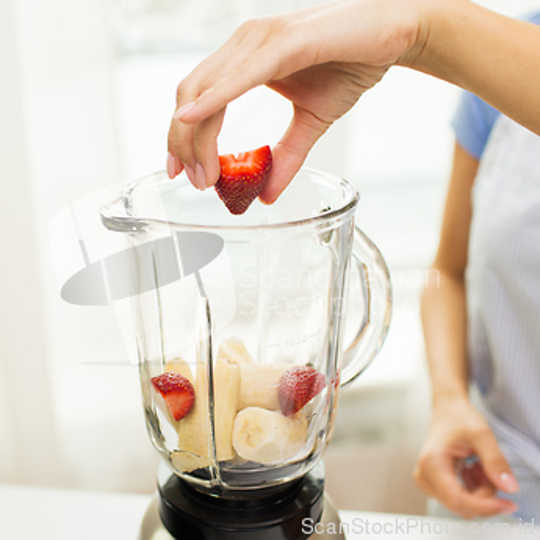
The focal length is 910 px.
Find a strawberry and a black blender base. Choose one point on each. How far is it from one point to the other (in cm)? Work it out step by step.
Strawberry: pixel (243, 177), depth ≈ 51.6 cm
Black blender base: pixel (163, 534), depth ≈ 55.2 cm
Gap across the image ≈ 21.9 cm
Depth gap = 55.2 - 51.6 = 3.6 cm
Straight-line distance = sqrt(gap across the image^2 + depth gap^2) = sqrt(21.9^2 + 3.6^2) = 22.2 cm
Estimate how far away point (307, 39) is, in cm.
48.2
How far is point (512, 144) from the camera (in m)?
0.784
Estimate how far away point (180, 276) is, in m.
0.512
